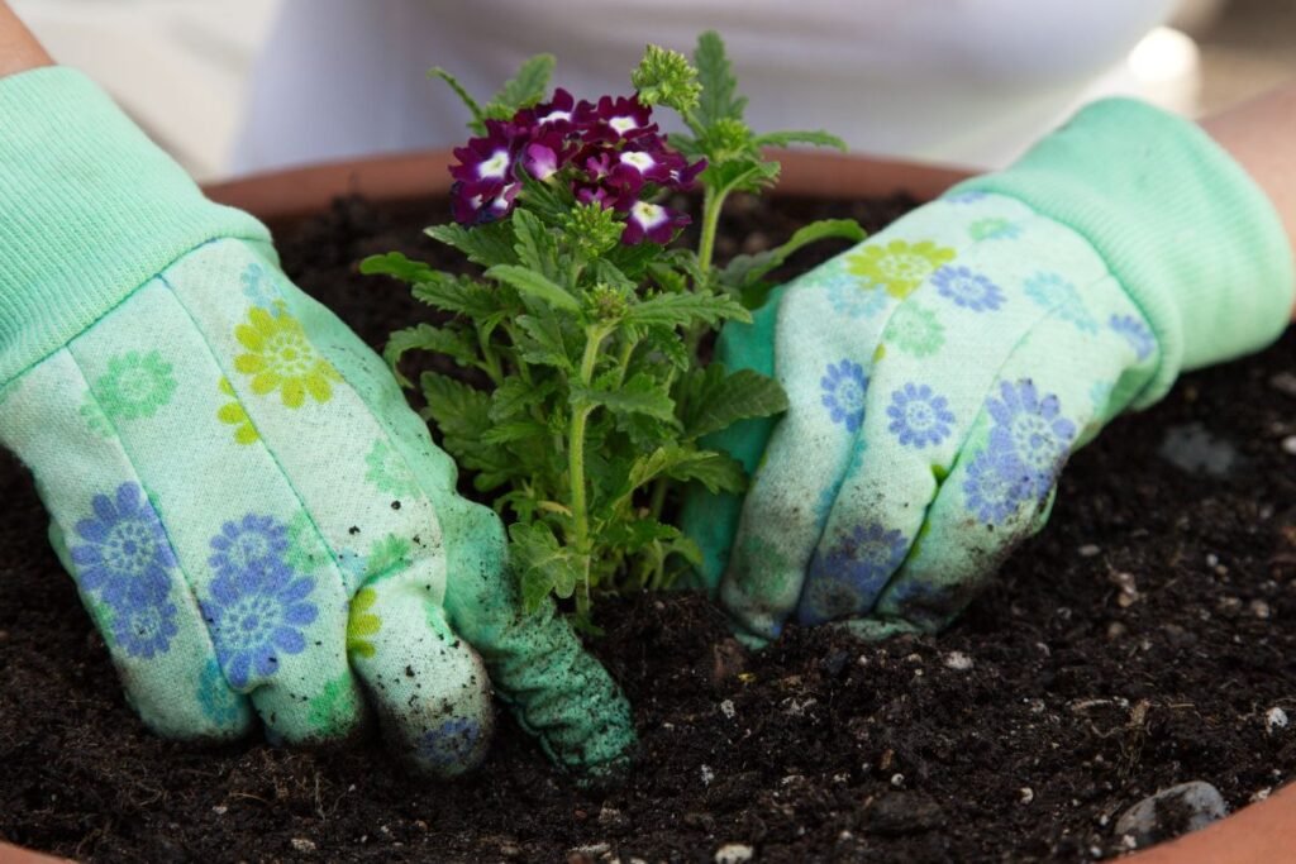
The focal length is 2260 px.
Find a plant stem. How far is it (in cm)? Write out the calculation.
Position in the image: (579, 447)
Edge pixels: (586, 585), (591, 325)
Size in pixels = √((591 − 586)² + (585 − 325)²) = 260 px
Actual size ≈ 7.5 cm
Depth = focal length × actual size ÷ size in pixels = 2260 × 7.5 ÷ 260 = 65.2 cm
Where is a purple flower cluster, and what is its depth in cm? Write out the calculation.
Position in the image: (580, 161)
Edge pixels: (454, 156), (704, 166)
Size in pixels = √((704 − 454)² + (166 − 156)²) = 250 px
Actual size ≈ 7.0 cm
Depth = focal length × actual size ÷ size in pixels = 2260 × 7.0 ÷ 250 = 63.3 cm
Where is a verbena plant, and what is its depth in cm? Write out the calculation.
Position in the image: (594, 313)
Edge pixels: (579, 617), (651, 48)
Size in pixels = √((651 − 579)² + (617 − 48)²) = 574 px
Actual size ≈ 16.8 cm
Depth = focal length × actual size ÷ size in pixels = 2260 × 16.8 ÷ 574 = 66.1 cm
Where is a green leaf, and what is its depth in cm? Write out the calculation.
Position in the image: (781, 253)
Edge pixels: (719, 280), (857, 222)
Size in pixels = √((857 − 719)² + (280 − 222)²) = 150 px
Actual size ≈ 4.7 cm
Depth = focal length × actual size ÷ size in pixels = 2260 × 4.7 ÷ 150 = 70.8 cm
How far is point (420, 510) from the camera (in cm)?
65.8
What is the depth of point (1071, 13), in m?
0.91
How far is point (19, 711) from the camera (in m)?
0.66
